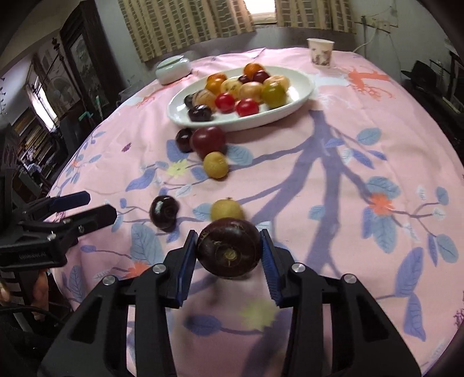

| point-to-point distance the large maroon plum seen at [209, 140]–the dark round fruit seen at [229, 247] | 127 millimeters |
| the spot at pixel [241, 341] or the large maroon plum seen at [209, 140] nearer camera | the spot at pixel [241, 341] |
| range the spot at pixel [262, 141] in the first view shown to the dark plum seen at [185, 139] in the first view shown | 98 millimeters |
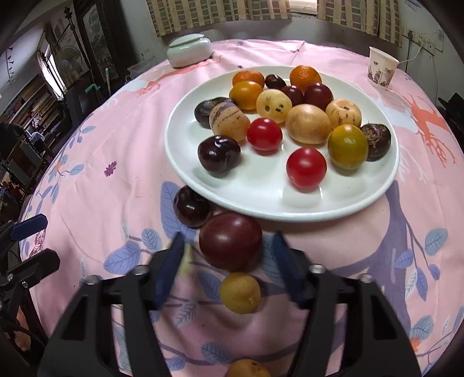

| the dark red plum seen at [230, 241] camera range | 97 millimeters |
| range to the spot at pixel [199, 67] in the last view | 364 millimeters |
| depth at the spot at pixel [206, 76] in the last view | 317 millimeters |
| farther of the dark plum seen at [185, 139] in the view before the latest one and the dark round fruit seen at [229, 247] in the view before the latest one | the dark plum |
